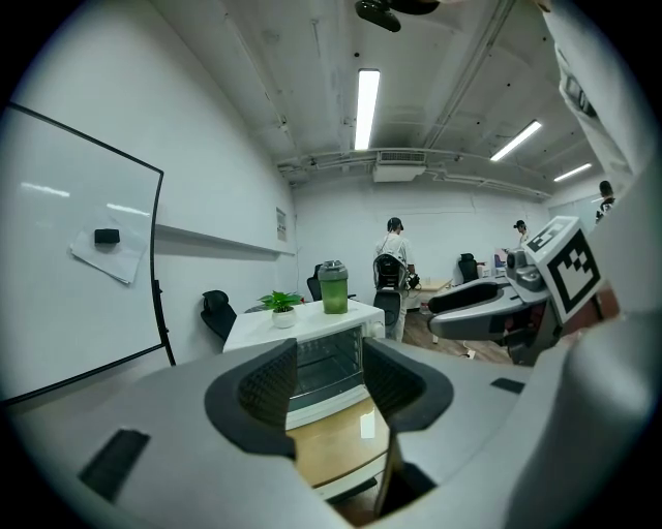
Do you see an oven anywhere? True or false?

true

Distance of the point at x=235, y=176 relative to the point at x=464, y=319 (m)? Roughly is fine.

distance from the point at x=464, y=319 to the point at x=235, y=176 is roughly 2.0 m

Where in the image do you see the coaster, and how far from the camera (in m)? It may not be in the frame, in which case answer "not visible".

not visible

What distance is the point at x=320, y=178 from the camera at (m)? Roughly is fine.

From the viewpoint of this photo, the point at x=320, y=178 is 3.5 m away.

